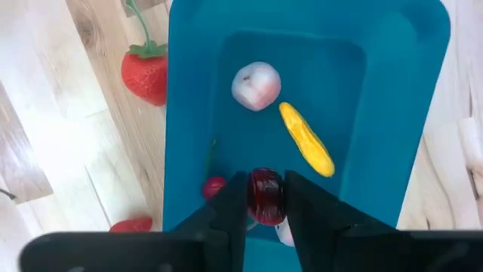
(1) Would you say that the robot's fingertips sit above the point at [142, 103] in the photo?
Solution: no
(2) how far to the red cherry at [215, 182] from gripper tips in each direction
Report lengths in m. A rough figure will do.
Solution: 0.03 left, 0.04 down, 0.07 forward
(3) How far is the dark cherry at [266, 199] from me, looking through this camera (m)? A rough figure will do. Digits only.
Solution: 0.10
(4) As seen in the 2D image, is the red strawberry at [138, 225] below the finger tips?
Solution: yes
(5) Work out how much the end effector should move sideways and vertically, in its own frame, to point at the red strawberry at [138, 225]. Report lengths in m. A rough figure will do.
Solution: 0.10 left, 0.09 down
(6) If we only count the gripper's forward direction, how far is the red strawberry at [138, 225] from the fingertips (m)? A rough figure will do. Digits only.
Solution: 0.07
